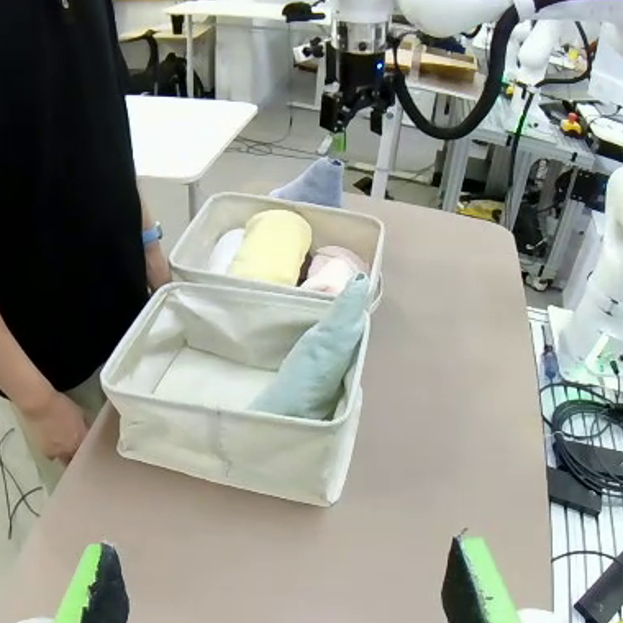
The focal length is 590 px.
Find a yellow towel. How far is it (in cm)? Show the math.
Position in the image: (277, 240)
Edge pixels: (244, 237), (303, 258)
Apparent size = √((303 − 244)² + (258 − 237)²) = 63 px
True size ≈ 9.3 cm
Depth = focal length × true size / apparent size = 590 × 9.3 / 63 = 87.1 cm
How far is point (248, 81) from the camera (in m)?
3.85
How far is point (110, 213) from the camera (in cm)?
76.7
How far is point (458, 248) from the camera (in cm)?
110.8
